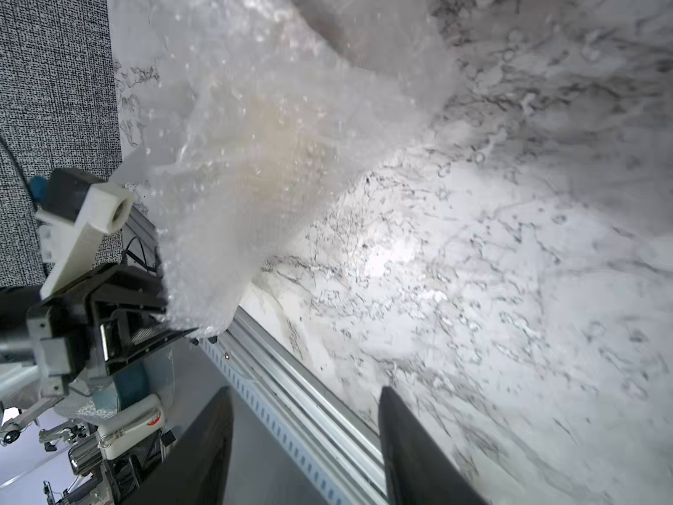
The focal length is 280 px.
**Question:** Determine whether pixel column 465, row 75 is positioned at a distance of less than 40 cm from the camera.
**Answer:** Yes

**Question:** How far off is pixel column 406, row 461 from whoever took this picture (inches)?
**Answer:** Approximately 3 in.

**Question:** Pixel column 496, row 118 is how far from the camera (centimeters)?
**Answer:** That's 16 cm.

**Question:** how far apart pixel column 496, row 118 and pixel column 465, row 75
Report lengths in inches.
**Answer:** Approximately 1 in.

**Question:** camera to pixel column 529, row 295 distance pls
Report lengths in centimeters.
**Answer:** About 17 cm from the camera.

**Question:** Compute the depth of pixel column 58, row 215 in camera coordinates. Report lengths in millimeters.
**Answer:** About 182 mm from the camera.

